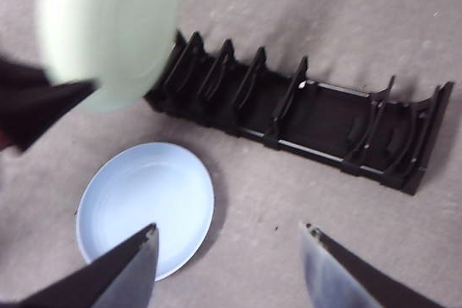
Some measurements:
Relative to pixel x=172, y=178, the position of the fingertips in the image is lower.
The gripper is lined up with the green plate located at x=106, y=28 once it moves 122 mm left and 56 mm up.
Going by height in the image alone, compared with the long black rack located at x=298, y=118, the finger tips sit lower.
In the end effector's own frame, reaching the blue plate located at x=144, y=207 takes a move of 130 mm left, 191 mm down and 372 mm forward.
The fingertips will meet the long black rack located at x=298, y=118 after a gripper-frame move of 89 mm right, 70 mm down and 410 mm forward.
